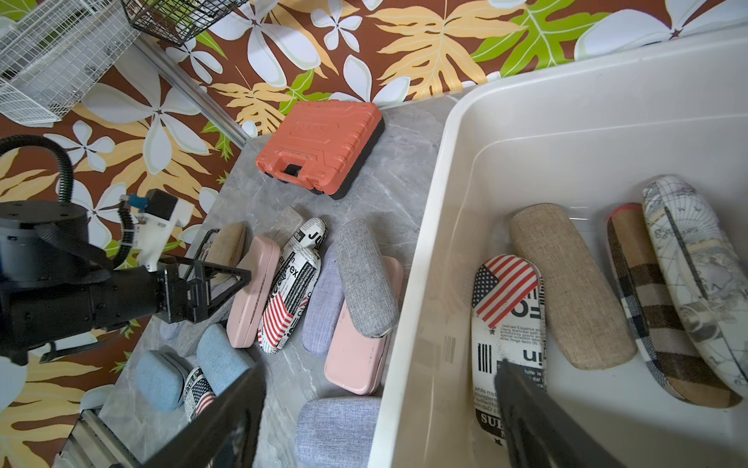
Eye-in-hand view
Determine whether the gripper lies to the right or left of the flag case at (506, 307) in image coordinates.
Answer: left
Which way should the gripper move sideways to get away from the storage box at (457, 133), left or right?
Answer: left
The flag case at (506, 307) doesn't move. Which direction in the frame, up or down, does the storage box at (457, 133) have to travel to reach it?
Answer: down
